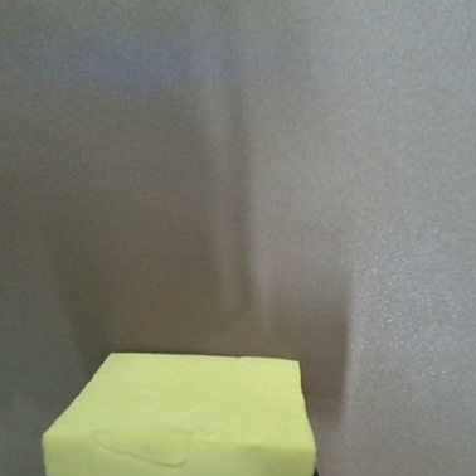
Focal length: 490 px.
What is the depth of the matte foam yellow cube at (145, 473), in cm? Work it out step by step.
Physical size ≈ 6.0 cm
Edge pixels: (47, 473), (312, 473)
Apparent size = 312 − 47 = 265 px
Depth = focal length × physical size / apparent size = 490 × 6.0 / 265 = 11.1 cm
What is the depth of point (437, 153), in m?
0.142
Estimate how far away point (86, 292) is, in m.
0.163
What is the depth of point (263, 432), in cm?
10.9
